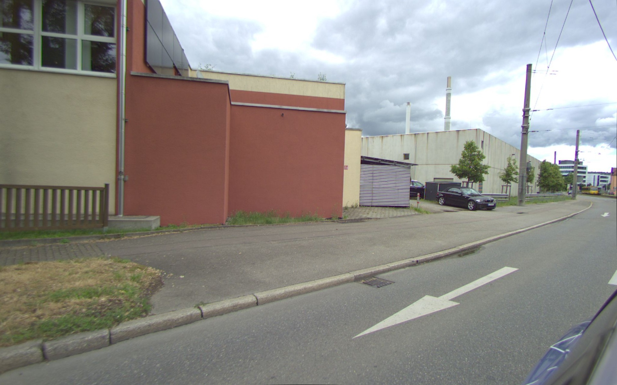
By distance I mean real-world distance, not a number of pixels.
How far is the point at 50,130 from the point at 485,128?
37.5 meters

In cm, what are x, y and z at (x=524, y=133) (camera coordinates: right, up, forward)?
(1801, 437, 2604)

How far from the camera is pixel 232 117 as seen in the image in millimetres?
11402

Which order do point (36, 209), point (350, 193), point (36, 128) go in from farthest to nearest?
point (350, 193)
point (36, 128)
point (36, 209)

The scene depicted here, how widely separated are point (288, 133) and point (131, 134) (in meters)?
5.21

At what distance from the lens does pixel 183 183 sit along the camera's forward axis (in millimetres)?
8781

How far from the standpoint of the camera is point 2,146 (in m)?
7.95

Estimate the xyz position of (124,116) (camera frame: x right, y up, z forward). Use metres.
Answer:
(-4.72, 1.83, 8.37)

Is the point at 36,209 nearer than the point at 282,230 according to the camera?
Yes

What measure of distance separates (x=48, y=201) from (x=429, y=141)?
36.9 meters

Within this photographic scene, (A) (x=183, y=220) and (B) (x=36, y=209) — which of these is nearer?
(B) (x=36, y=209)

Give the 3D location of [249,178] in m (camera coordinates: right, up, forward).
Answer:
(-2.00, 0.37, 11.59)

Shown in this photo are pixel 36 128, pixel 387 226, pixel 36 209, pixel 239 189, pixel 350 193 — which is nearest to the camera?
pixel 36 209

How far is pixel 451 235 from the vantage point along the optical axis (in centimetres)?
973

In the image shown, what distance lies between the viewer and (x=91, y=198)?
8.38 m

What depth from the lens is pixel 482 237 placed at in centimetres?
962

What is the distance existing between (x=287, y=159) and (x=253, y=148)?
4.22 feet

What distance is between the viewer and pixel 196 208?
8.86 metres

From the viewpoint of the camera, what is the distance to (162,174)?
8691 mm

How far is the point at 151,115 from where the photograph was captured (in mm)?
8549

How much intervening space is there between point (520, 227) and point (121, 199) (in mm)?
13698

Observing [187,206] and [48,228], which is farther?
[187,206]

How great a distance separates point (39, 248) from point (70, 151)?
3239 millimetres
